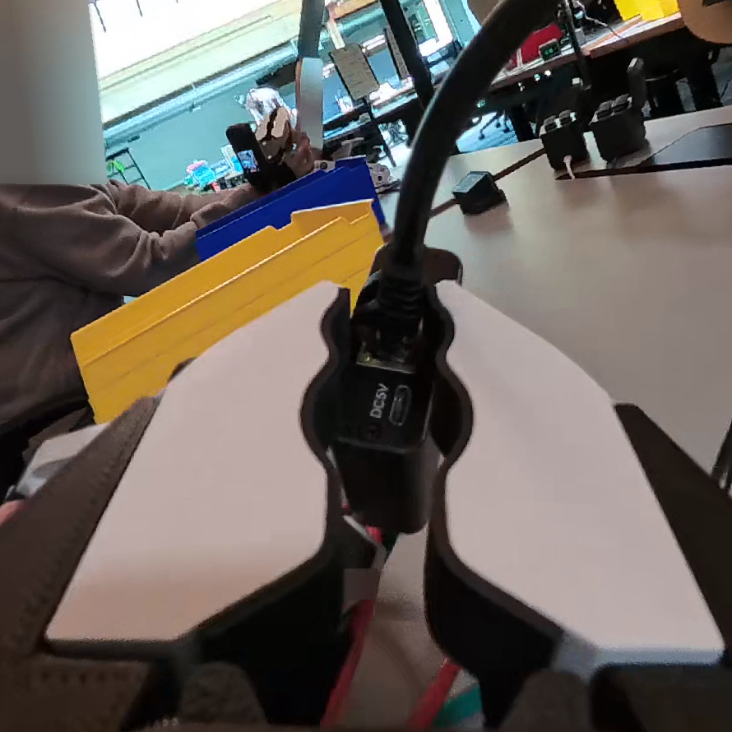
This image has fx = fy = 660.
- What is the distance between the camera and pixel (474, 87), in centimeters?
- 9.0 cm
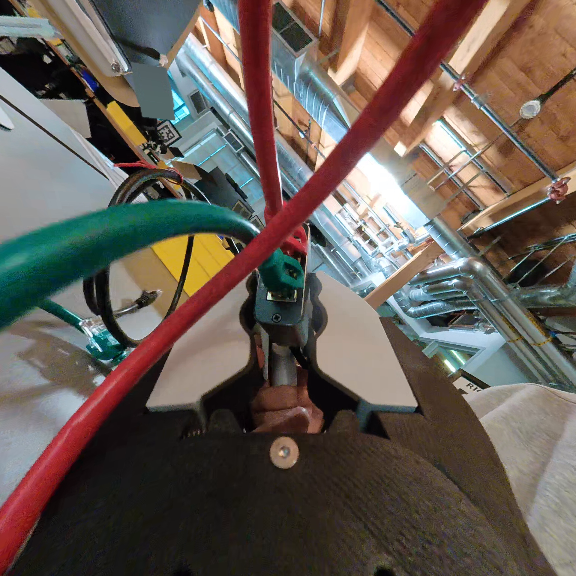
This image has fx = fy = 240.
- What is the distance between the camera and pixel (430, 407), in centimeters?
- 6.2 cm
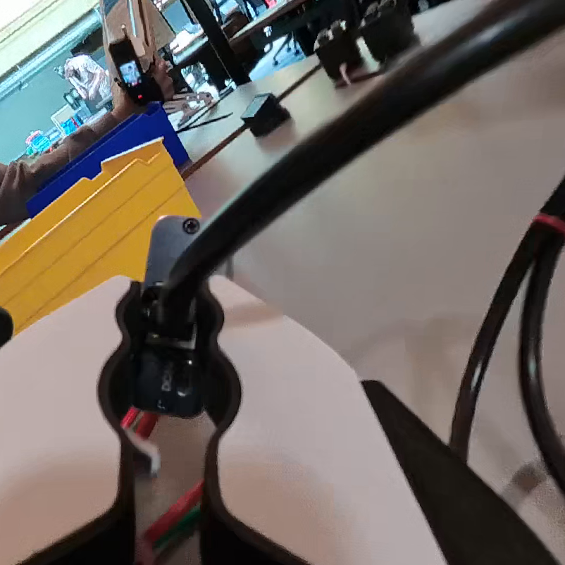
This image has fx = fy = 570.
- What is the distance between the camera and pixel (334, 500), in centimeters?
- 7.6 cm
